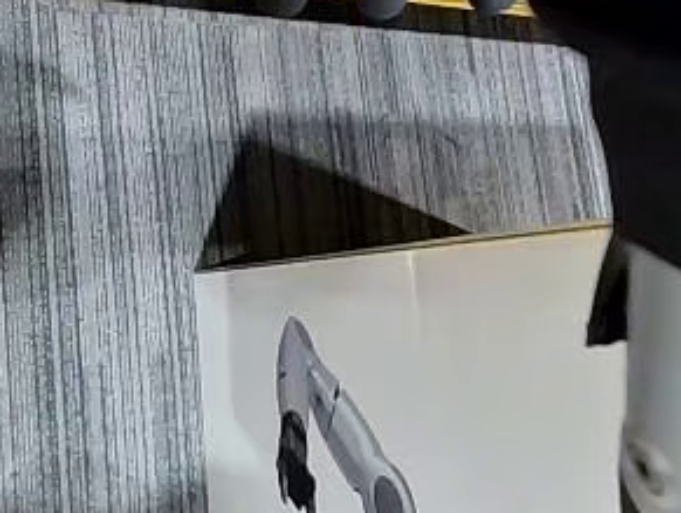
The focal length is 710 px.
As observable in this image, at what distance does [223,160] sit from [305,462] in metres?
0.31

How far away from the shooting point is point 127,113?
0.61m

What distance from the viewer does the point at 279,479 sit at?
19.05 inches

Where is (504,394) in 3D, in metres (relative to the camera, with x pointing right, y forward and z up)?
(0.068, 0.294, -0.055)

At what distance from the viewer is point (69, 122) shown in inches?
23.29

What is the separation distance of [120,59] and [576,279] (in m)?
0.49

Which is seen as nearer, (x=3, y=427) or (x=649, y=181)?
(x=649, y=181)

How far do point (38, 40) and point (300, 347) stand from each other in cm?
35.6

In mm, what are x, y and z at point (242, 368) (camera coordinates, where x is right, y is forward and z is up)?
(-70, 533, -79)

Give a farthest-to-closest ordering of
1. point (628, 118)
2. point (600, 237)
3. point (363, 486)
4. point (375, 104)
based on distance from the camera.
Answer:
point (375, 104), point (363, 486), point (600, 237), point (628, 118)

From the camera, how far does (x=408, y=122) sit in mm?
748

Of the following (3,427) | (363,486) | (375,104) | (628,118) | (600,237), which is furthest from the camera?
(375,104)

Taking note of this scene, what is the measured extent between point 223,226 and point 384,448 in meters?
0.33

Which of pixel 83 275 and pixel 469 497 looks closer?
pixel 469 497

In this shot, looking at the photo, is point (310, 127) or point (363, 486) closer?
point (363, 486)

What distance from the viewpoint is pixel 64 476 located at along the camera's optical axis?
1.859 ft

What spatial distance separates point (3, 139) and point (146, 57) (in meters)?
0.14

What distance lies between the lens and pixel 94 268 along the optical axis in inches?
23.24

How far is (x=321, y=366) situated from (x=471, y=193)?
0.42 meters

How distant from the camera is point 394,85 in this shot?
2.436 ft

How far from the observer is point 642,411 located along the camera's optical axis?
8.7cm

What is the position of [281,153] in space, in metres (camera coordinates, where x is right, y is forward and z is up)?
(-0.055, 0.675, 0.102)

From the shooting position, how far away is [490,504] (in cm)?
30.6
